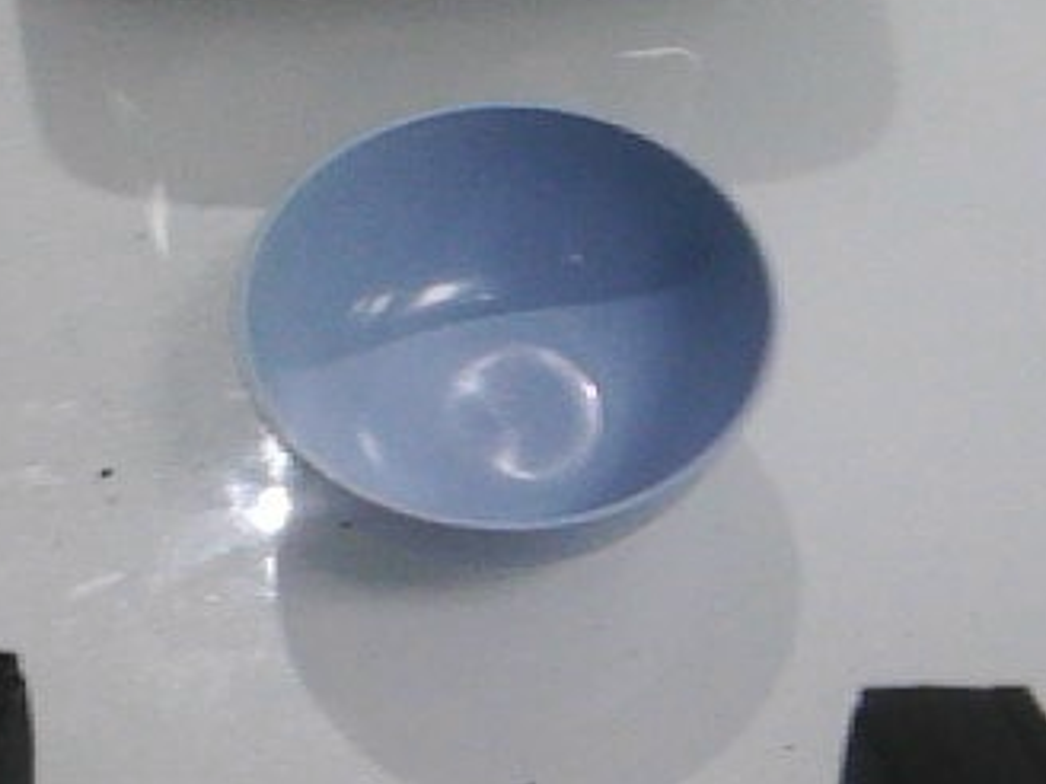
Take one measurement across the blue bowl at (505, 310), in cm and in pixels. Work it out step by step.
Physical size ≈ 13.1 cm
Opposite edges: (240, 318), (770, 318)
Size in pixels = 770 - 240 = 530 px
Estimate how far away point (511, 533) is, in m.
0.35
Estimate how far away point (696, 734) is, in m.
0.38
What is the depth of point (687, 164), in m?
0.41
